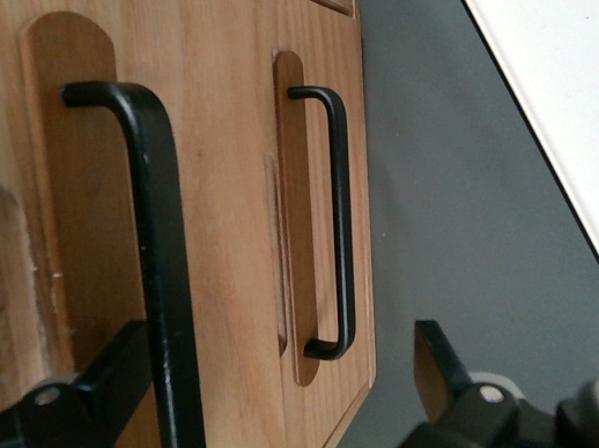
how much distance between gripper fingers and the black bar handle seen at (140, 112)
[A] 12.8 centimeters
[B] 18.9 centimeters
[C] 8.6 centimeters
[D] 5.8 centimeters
[C]
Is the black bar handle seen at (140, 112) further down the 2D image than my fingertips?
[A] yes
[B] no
[B]
